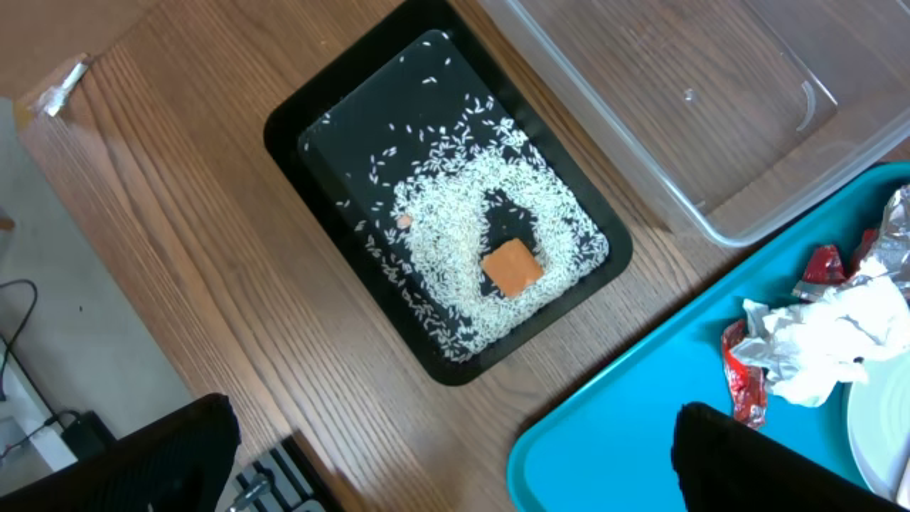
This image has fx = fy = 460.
Looking at the image, how far left or right of the fingertips is the teal plastic serving tray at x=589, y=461?
[A] 11.0 centimetres left
[B] 11.0 centimetres right
[B] 11.0 centimetres right
vertical offset of the teal plastic serving tray from the tool axis in the gripper's frame?
[A] 24.7 centimetres down
[B] 24.7 centimetres up
[A] 24.7 centimetres down
How far forward, along the gripper's axis, is the teal plastic serving tray from the tips of the jaws?
[A] 9.3 centimetres
[B] 13.5 centimetres
[C] 6.4 centimetres
[D] 19.7 centimetres
[D] 19.7 centimetres
